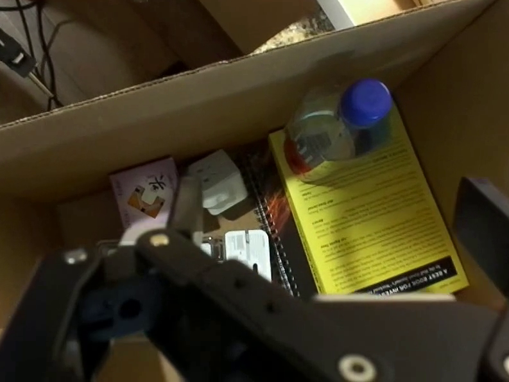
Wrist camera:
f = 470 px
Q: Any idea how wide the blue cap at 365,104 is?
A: My estimate is 1.3 in.
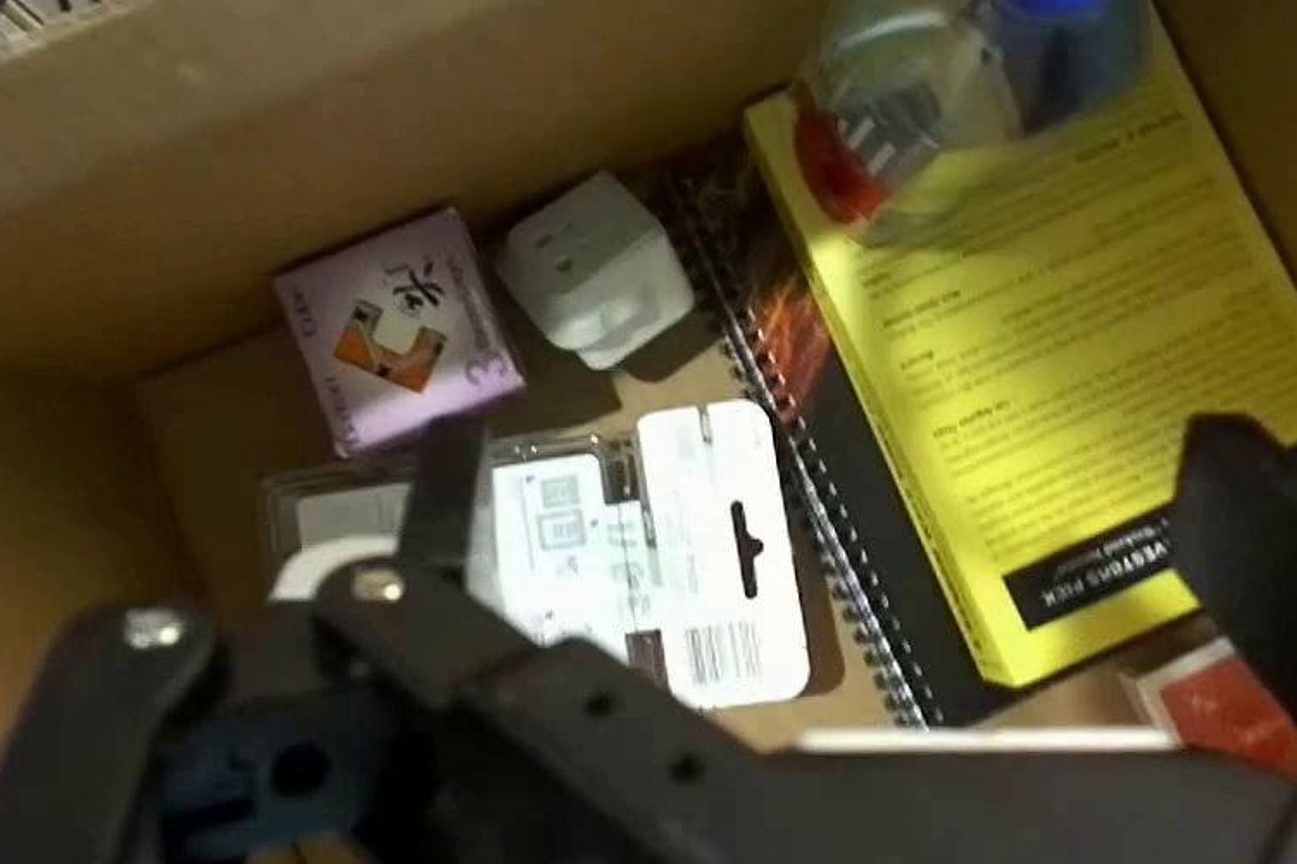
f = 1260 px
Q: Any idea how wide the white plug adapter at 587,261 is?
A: My estimate is 2.0 in.
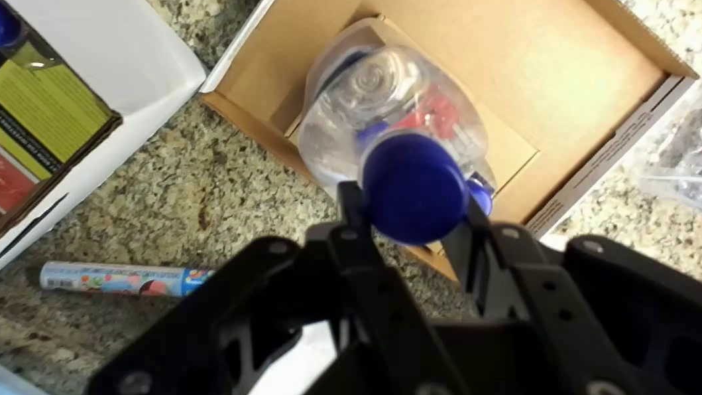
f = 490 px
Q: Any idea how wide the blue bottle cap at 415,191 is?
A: My estimate is 1.2 in.
